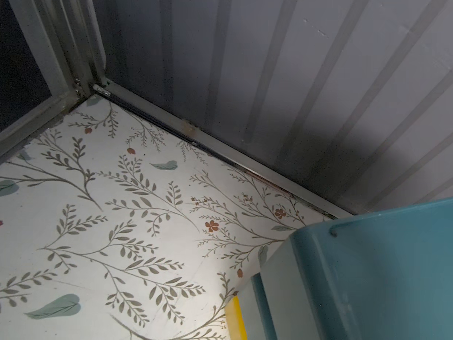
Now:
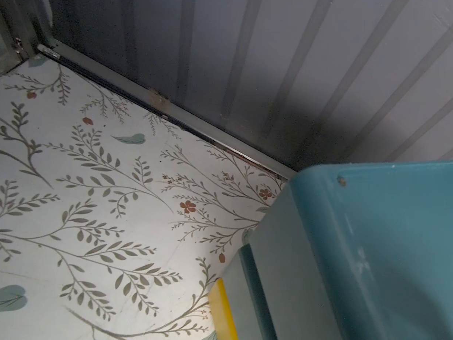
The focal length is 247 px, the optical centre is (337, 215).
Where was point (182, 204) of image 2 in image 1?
[207, 224]
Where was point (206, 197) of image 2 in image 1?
[228, 217]
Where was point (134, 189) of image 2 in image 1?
[167, 210]
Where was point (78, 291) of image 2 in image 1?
[119, 301]
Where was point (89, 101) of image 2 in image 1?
[133, 133]
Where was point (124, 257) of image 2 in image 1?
[157, 271]
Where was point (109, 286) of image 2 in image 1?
[145, 296]
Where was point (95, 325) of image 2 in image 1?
[132, 331]
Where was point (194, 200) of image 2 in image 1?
[217, 220]
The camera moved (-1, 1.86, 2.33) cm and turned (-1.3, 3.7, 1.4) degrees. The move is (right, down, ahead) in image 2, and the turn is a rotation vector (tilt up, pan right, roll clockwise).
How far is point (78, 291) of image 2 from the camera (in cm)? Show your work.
Match in image 1: (119, 301)
Lens distortion: small, but non-square pixels can throw off triangulation
Depth ~ 20.1 cm
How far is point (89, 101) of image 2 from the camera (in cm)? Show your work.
Match in image 1: (133, 133)
Lens distortion: small, but non-square pixels can throw off triangulation
Depth ~ 26.2 cm
